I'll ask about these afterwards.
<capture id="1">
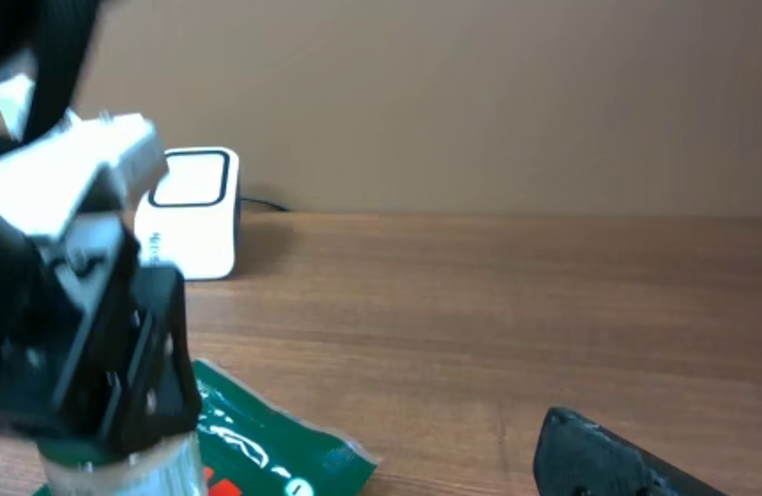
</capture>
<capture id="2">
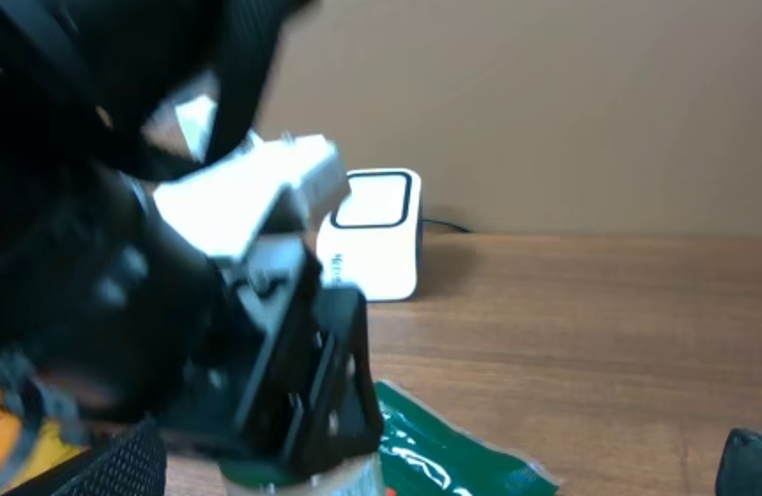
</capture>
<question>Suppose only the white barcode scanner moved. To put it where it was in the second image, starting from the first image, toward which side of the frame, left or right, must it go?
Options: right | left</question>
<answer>right</answer>
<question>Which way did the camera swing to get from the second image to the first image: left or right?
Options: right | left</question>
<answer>right</answer>
